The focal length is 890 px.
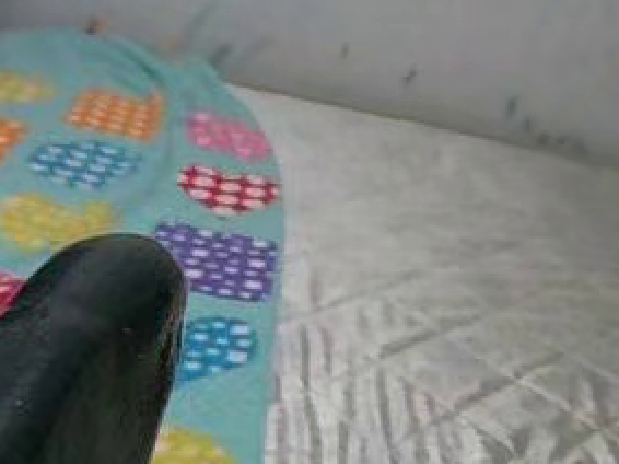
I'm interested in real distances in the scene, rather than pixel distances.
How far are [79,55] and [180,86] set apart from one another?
0.496ft

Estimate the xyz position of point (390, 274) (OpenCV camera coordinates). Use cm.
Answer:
(9.2, 4.7, 98.7)

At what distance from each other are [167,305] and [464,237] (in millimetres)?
1041

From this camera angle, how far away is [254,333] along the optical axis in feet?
2.711

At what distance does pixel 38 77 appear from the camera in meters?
1.241

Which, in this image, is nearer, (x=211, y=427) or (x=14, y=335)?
(x=14, y=335)

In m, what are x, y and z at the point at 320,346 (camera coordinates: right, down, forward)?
(0.012, 0.107, 0.831)

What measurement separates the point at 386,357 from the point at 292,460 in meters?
0.183

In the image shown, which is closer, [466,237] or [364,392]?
[364,392]

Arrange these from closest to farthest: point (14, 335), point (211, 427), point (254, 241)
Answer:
point (14, 335) → point (211, 427) → point (254, 241)

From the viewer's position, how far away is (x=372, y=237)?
1.058 metres

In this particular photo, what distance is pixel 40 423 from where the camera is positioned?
0.069 m

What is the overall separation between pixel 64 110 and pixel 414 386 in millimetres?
620

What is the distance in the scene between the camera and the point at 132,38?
1467 mm

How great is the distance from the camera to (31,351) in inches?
2.98

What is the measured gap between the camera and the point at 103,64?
1.339 metres

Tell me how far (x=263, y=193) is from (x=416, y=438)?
17.65 inches

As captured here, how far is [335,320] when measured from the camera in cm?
87.6

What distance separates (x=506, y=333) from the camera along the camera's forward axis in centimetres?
91.7

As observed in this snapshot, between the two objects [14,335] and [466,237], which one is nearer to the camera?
[14,335]

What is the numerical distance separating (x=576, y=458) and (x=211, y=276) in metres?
0.391

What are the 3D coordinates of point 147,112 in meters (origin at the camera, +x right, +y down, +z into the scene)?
(-0.214, -0.161, 1.226)

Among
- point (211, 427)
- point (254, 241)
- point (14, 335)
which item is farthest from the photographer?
point (254, 241)
